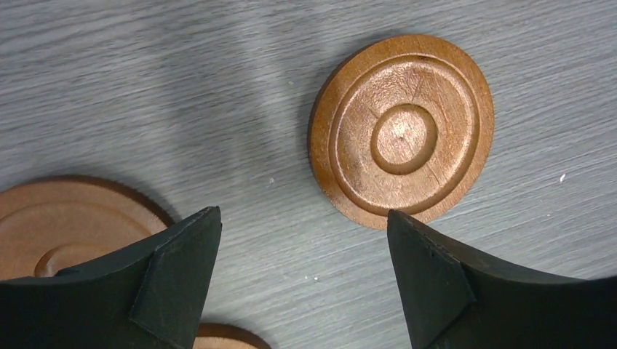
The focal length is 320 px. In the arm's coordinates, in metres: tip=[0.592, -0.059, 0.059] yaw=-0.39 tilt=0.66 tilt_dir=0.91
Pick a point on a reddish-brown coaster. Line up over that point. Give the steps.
Reddish-brown coaster: at (401, 126)
Spot straight below the gripper: (292, 193)
Error right in the image ≈ 0.062 m
Error up in the image ≈ 0.038 m
Image right, in the arm's axes = (cos(yaw), sin(yaw)) = (cos(-0.39), sin(-0.39)) = (0.925, -0.380)
Image up, in the arm's axes = (-sin(yaw), cos(yaw)) = (0.380, 0.925)
Move = error right * image right + error up * image up = 0.062 * (0.925, -0.380) + 0.038 * (0.380, 0.925) = (0.072, 0.012) m
Goal = tip + move = (0.592, -0.059) + (0.072, 0.012) = (0.664, -0.047) m
Length of the move = sqrt(0.072^2 + 0.012^2) = 0.073 m
Lined up to begin with (within 0.02 m)? 0.073 >= 0.02, so no
